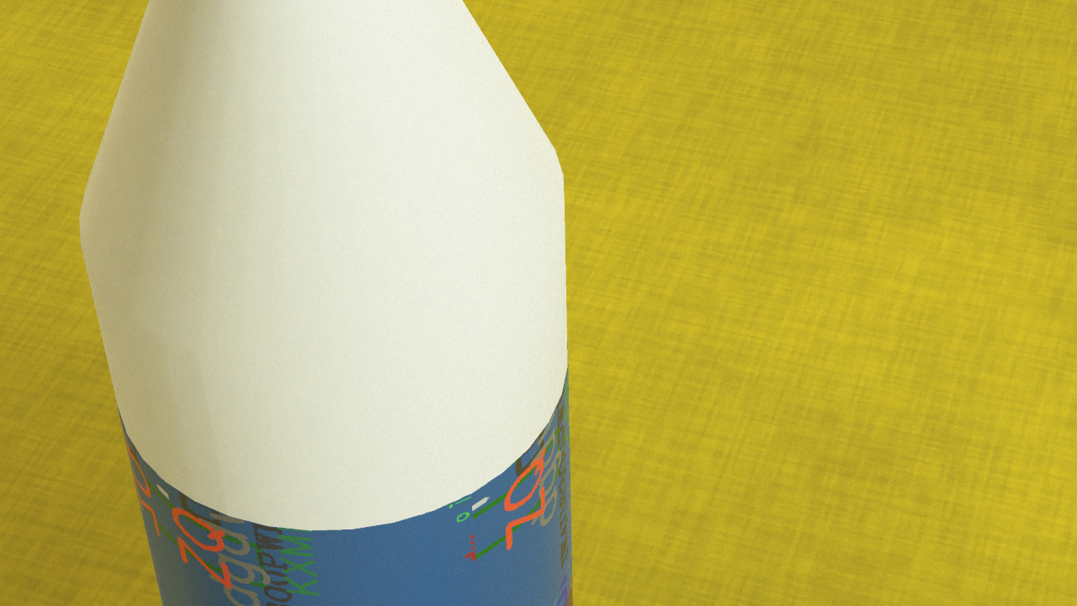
Guess how far point (312, 31) is from the lens. -> About 29.0 centimeters from the camera.
How far back from the lens is point (235, 468)? -> Roughly 32.5 centimeters.
What distance separates point (312, 31) from point (235, 468)? -> Looks like 7.3 centimeters.
Need depth of point (269, 290) from the camera. -> It's 30.3 centimeters away.
